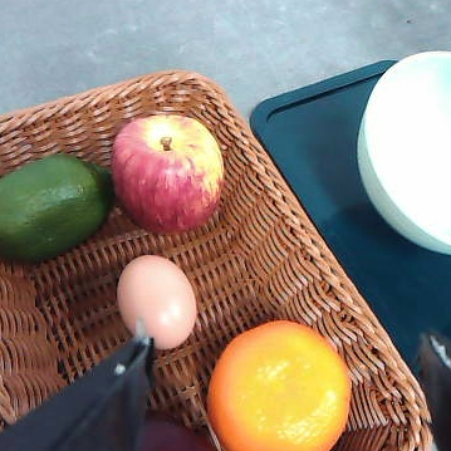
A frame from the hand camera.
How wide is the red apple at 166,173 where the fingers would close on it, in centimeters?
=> about 6.8 cm
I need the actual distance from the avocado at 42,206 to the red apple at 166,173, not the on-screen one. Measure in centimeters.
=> about 7.4 cm
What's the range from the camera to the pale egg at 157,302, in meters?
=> about 0.327 m
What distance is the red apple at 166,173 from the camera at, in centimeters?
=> about 33.9 cm
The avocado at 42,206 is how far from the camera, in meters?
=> about 0.335 m
